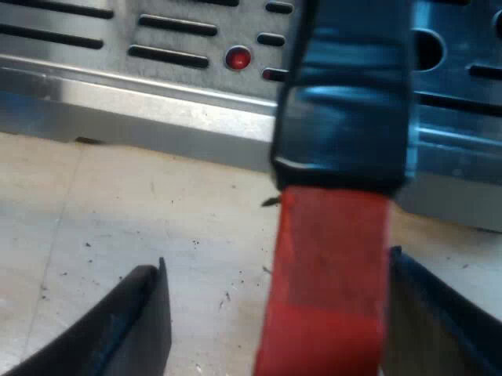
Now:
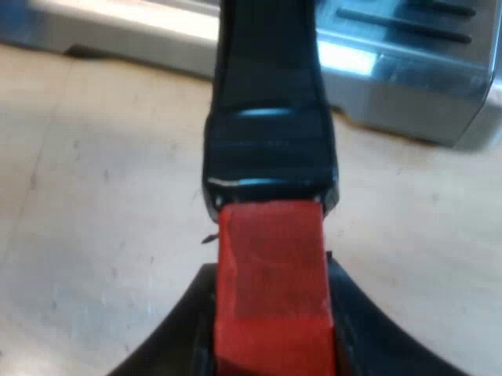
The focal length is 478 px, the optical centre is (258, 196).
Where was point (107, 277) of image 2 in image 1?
out of view
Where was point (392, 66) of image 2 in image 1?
[453, 156]
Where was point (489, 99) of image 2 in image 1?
out of view
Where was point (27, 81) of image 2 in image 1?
[32, 173]
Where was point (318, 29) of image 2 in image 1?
hidden
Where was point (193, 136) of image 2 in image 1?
[217, 228]
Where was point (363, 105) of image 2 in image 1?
[417, 195]
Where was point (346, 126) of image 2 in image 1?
[399, 210]
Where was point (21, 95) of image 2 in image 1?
[27, 189]
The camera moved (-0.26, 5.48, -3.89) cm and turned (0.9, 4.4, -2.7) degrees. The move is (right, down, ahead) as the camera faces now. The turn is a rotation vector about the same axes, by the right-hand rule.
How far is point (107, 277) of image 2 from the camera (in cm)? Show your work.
Match in image 1: out of view, so can't triangulate
Depth by eye: about 26.0 cm
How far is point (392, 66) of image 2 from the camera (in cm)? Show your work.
Match in image 1: (453, 156)
Lens distortion: small
Without the rotation = (453, 156) rotated by (-0.9, -4.4, 2.7) degrees = (413, 173)
Parallax in y = 173 - 66 = 107 px
Pixels from centre = 173 - 196 = -23 px
Depth = (focal length * move down - pixels from centre * move ahead) / parallax = (478 * 5.48 - (-23) * (-3.89)) / 107 = (2619.44 - 89.47) / 107 = 2529.97 / 107 = 23.6 cm
